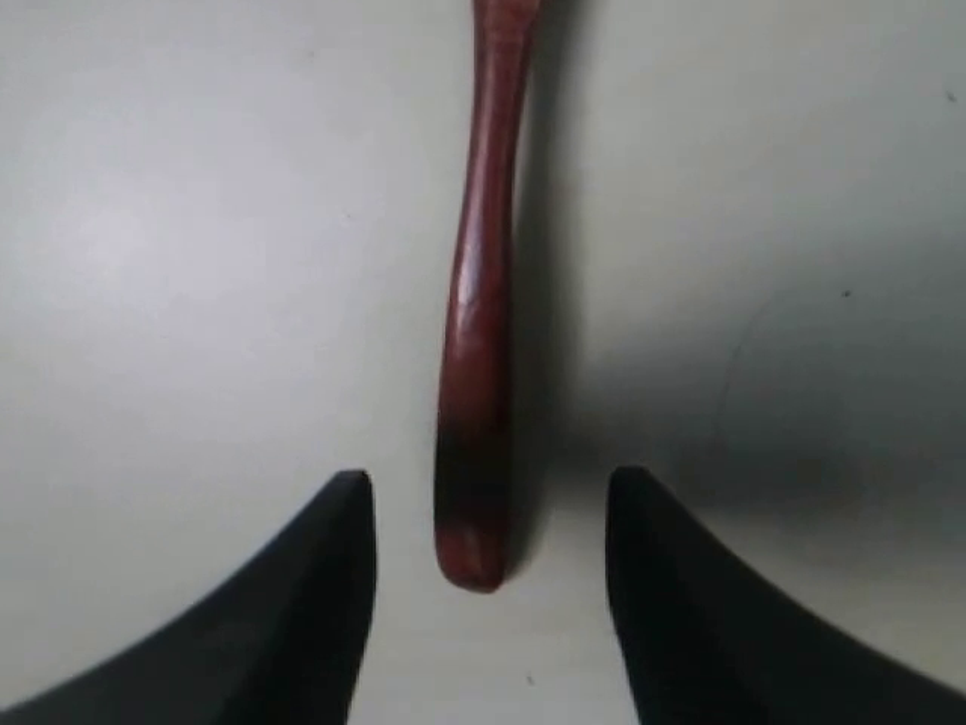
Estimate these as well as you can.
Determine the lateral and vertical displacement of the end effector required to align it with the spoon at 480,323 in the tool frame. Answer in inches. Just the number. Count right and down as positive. -0.1, -1.2
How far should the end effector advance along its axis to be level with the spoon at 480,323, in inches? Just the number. 0.5
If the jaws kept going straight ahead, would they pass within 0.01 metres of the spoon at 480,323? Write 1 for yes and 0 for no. 0
